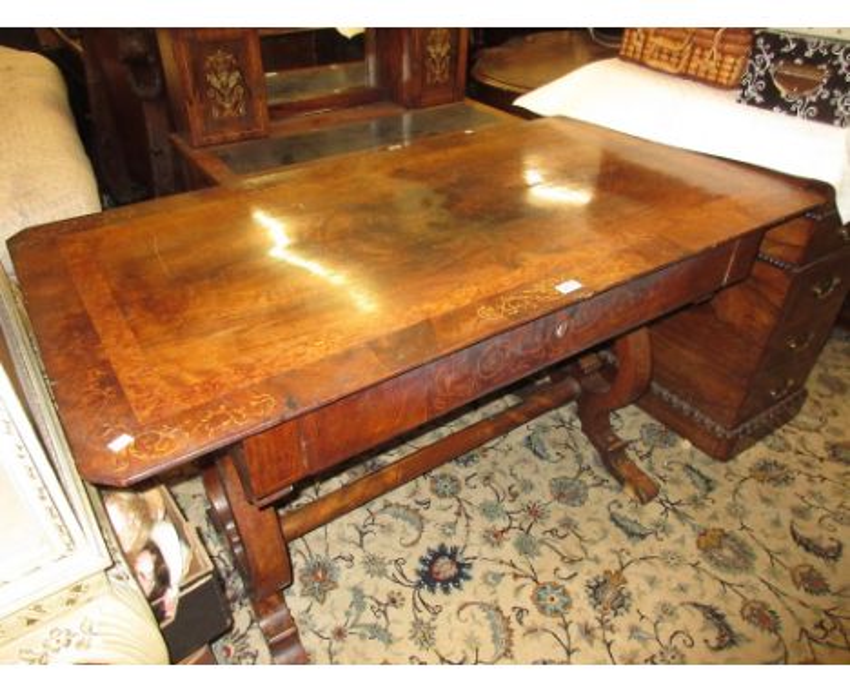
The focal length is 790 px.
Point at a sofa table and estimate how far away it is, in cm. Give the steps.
Pixel: (376, 315)
Edges: (55, 391), (818, 200)
Size in pixels = sqrt((818 - 55)^2 + (391 - 200)^2) = 787 px
Real size ≈ 131.2 cm
Distance = focal length * real size / size in pixels = 790 * 131.2 / 787 = 131.7 cm
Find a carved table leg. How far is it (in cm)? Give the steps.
Pixel: (256, 555)
Edges: (220, 456), (295, 662)
Size in pixels = sqrt((295 - 220)^2 + (662 - 456)^2) = 219 px
Real size ≈ 41.0 cm
Distance = focal length * real size / size in pixels = 790 * 41.0 / 219 = 147.9 cm
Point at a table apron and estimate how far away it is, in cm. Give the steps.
Pixel: (474, 373)
Edges: (242, 475), (758, 242)
Size in pixels = sqrt((758 - 242)^2 + (475 - 242)^2) = 566 px
Real size ≈ 90.0 cm
Distance = focal length * real size / size in pixels = 790 * 90.0 / 566 = 125.6 cm
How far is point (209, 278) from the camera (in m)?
1.28
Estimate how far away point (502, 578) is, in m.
1.75
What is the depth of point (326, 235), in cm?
140.6
